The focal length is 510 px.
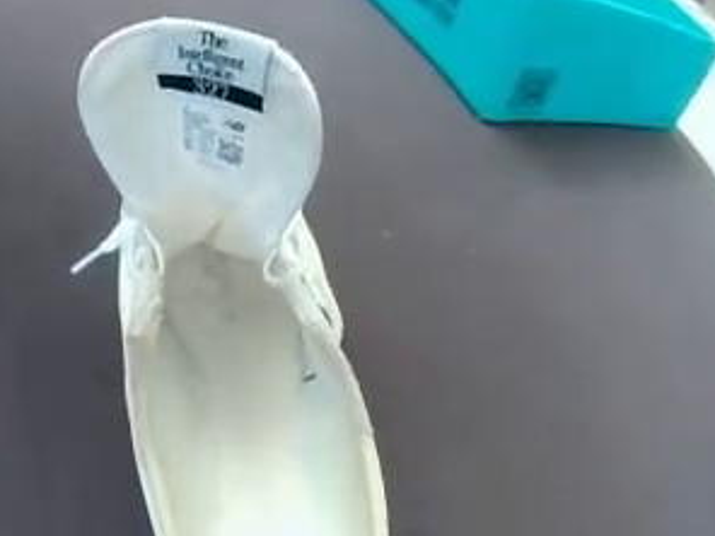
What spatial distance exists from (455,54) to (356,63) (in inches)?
3.51

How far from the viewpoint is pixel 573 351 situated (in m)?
0.305

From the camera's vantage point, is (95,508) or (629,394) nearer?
(95,508)

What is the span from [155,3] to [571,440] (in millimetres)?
558

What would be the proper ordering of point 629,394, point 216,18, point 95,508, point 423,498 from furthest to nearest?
point 216,18
point 629,394
point 423,498
point 95,508

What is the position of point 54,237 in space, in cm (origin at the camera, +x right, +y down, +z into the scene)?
(-18.9, -2.7, 28.3)

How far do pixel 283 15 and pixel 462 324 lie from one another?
37.2cm

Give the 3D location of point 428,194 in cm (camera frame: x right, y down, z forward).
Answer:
(5.1, -5.2, 35.5)

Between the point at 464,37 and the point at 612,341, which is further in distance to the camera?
the point at 464,37

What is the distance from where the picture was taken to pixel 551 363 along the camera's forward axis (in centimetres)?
29.6

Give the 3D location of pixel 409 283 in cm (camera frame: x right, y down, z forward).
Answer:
(3.1, 0.9, 30.7)

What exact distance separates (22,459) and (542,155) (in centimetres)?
43.5

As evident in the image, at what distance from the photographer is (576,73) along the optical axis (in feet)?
1.298

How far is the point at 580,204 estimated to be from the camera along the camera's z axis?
38.9cm

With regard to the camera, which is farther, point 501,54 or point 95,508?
point 501,54

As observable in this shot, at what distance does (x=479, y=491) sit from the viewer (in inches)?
9.53

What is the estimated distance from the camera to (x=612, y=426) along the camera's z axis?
28.1cm

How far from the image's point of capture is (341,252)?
31.1 cm

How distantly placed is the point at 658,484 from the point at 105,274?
368mm

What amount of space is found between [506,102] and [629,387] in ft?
0.789

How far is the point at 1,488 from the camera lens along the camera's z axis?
0.625 feet

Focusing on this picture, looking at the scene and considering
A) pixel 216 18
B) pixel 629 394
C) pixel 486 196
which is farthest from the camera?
pixel 216 18

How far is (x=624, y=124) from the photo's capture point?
0.480 meters
